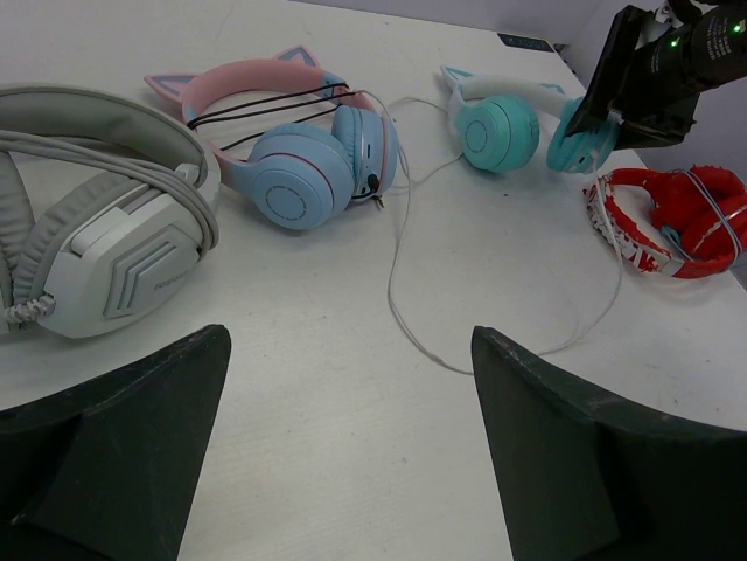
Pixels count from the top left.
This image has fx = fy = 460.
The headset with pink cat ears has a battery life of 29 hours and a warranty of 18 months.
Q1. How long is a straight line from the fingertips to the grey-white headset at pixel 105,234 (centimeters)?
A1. Approximately 15.8 cm.

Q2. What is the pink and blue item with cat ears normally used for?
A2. It is worn over the ears to listen to sound.

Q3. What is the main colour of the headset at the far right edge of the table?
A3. Red

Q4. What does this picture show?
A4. Several headphones in different colours lie on a white table, with black gripper jaws in the foreground and another black gripper at the upper right.

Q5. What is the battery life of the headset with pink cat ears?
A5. Its battery life is 29 hours.

